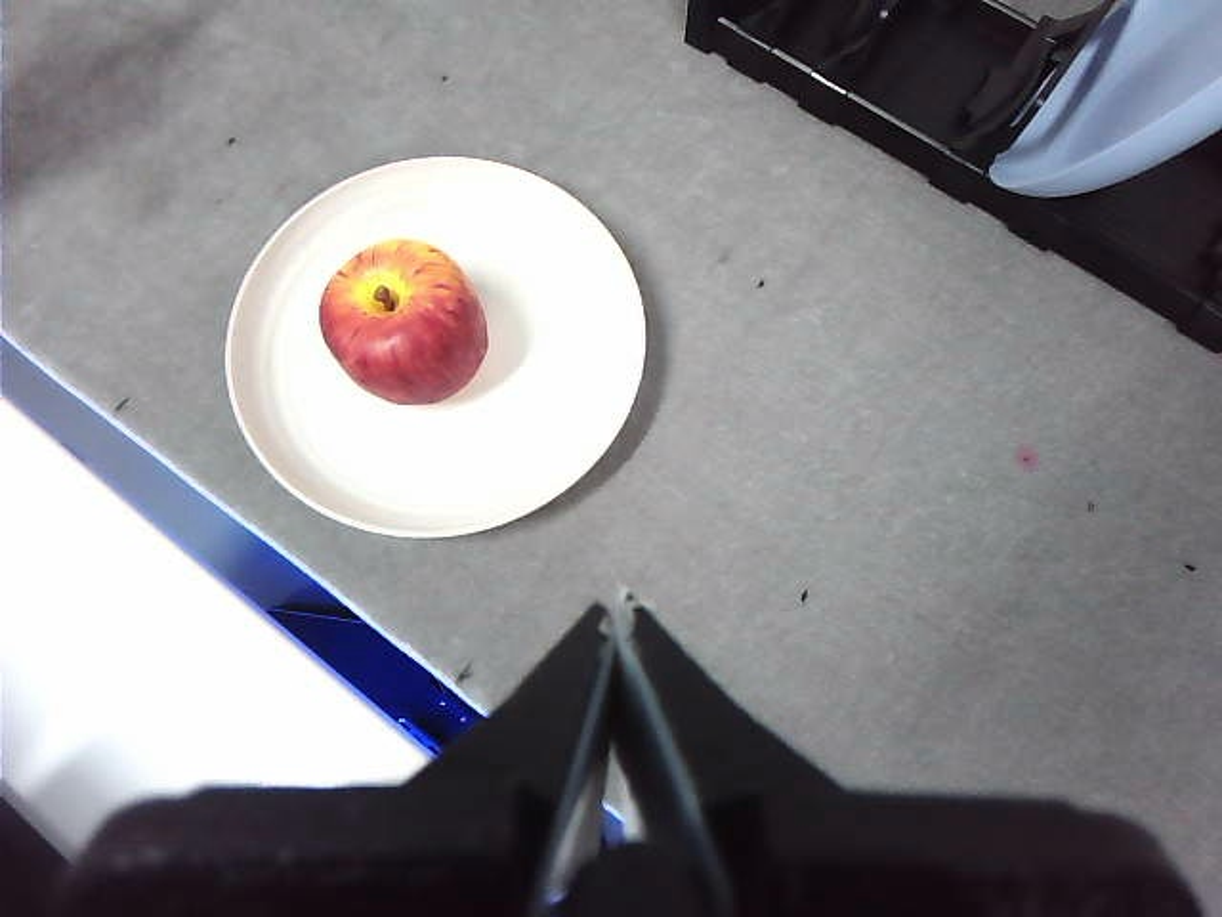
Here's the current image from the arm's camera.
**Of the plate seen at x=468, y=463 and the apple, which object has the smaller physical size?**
The apple.

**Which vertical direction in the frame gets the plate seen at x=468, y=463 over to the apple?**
Up.

